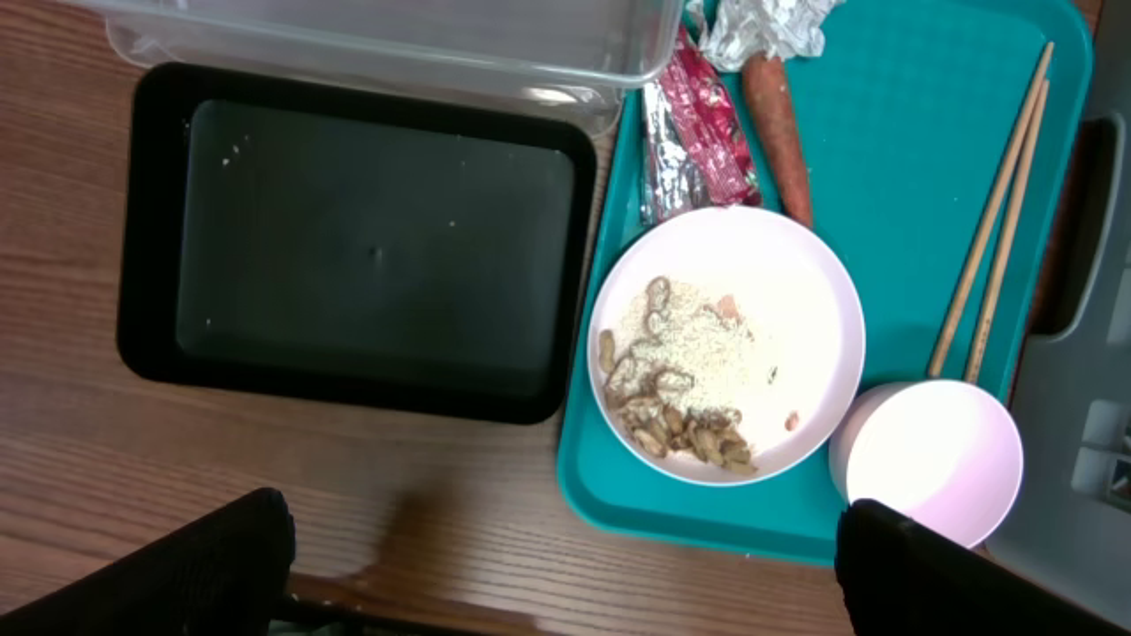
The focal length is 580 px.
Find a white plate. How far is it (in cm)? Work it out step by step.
Position in the image: (739, 249)
Edges: (587, 346), (863, 346)
Size in the image = 863 - 587 = 276 px
Real size ≈ 18.6 cm
Distance = focal length · real size / size in the image = 580 · 18.6 / 276 = 39.1 cm
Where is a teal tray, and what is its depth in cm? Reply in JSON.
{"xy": [909, 98], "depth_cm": 38.9}
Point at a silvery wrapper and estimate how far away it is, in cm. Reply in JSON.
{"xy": [771, 27], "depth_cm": 34.9}
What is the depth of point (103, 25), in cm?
35.3
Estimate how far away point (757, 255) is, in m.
0.38
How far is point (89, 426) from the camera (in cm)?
37.7
